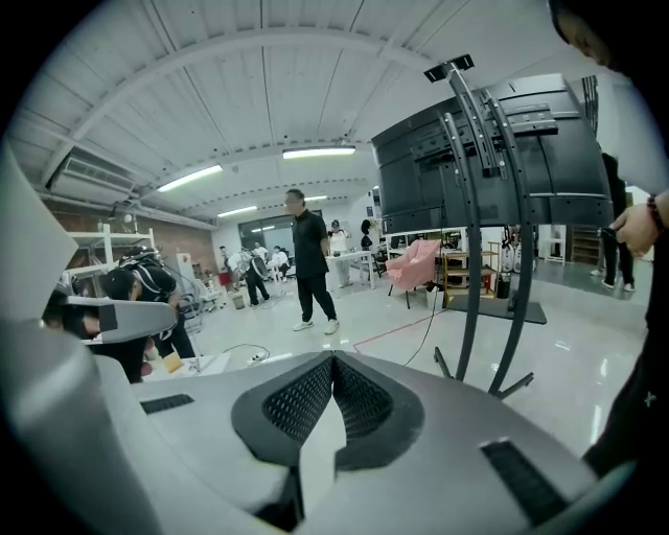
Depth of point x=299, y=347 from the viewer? 1.59 m.
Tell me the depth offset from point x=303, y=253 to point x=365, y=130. 0.60 m.
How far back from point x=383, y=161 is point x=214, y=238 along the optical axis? 3.92 m.
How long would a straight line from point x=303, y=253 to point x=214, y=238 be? 5.16 m.
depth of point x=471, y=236 0.50 m.
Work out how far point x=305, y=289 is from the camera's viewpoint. 1.82 m.
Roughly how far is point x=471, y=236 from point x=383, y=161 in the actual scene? 0.73 m.
